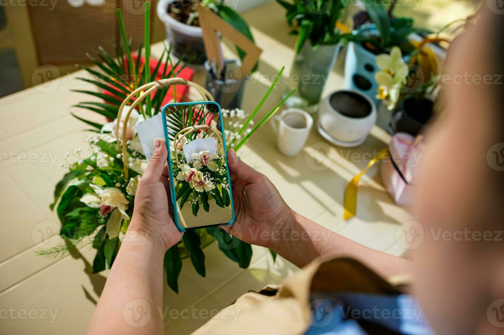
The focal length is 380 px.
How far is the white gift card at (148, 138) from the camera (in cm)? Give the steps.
Edges: (138, 123), (150, 158)
Physical size ≈ 6.3 cm
Size in the image = √((150 − 138)² + (158 − 123)²) = 37 px
Depth = focal length × physical size ÷ size in the image = 380 × 6.3 ÷ 37 = 64.7 cm
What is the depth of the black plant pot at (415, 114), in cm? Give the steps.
Edges: (392, 116), (431, 116)
Physical size ≈ 10.4 cm
Size in the image = 431 − 392 = 39 px
Depth = focal length × physical size ÷ size in the image = 380 × 10.4 ÷ 39 = 101.3 cm
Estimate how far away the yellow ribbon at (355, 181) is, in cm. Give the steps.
Edges: (384, 148), (345, 220)
Physical size ≈ 20.0 cm
Size in the image = √((384 − 345)² + (220 − 148)²) = 82 px
Depth = focal length × physical size ÷ size in the image = 380 × 20.0 ÷ 82 = 92.7 cm
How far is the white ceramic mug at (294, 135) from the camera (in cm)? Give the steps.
Edges: (291, 107), (291, 157)
Physical size ≈ 12.2 cm
Size in the image = 157 − 107 = 50 px
Depth = focal length × physical size ÷ size in the image = 380 × 12.2 ÷ 50 = 92.7 cm
